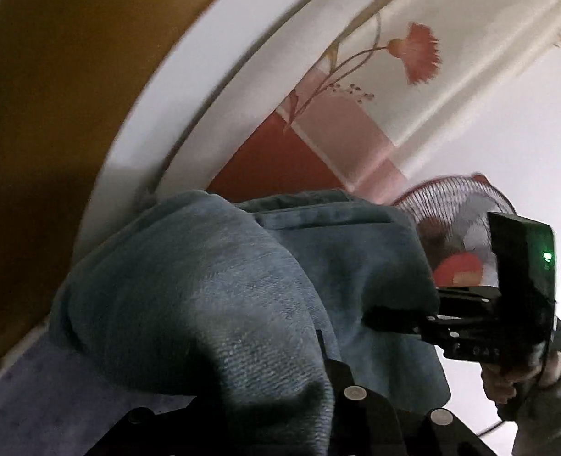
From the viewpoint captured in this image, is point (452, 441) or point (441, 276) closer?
point (452, 441)

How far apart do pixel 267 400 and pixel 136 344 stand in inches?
1.92

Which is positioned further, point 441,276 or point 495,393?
point 441,276

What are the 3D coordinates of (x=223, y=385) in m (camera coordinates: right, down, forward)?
(-0.016, 0.042, 0.066)

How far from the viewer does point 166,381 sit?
3.13 inches

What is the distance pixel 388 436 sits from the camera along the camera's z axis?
0.056m

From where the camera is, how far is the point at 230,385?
0.066m

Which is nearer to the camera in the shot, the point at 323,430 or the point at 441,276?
the point at 323,430

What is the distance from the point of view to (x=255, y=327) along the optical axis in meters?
0.078

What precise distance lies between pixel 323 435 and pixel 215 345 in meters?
0.040

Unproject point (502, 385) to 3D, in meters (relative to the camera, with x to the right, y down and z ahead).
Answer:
(0.192, 0.128, 0.156)

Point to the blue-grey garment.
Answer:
(210, 287)

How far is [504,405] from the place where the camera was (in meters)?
0.155

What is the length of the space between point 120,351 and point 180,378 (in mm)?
26

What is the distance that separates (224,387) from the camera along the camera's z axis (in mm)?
66

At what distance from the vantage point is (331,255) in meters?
0.179

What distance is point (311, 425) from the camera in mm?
62
